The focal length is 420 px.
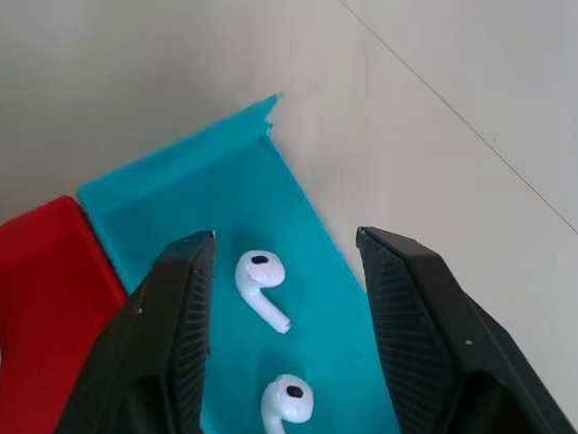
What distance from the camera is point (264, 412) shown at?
142 mm

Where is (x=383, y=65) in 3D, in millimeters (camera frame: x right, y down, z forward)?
(43, -69, 192)

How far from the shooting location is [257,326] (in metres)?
0.15

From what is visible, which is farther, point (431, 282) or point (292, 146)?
point (292, 146)

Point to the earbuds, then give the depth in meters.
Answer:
(255,272), 0.147 meters

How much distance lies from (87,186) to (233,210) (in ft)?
0.17

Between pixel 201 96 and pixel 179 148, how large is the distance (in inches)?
1.11

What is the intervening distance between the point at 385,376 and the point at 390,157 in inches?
4.48

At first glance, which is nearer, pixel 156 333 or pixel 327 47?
pixel 156 333

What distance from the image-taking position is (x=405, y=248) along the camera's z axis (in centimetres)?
8.1

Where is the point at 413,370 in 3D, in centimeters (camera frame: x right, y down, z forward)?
(2.1, 2.6, 7.2)

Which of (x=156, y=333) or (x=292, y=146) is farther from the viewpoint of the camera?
(x=292, y=146)

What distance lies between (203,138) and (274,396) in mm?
95

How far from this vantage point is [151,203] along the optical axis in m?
0.15

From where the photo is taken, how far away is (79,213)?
0.449 feet

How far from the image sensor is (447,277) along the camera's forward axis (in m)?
0.07

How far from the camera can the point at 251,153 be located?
0.17 meters

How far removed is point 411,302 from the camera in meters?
0.07
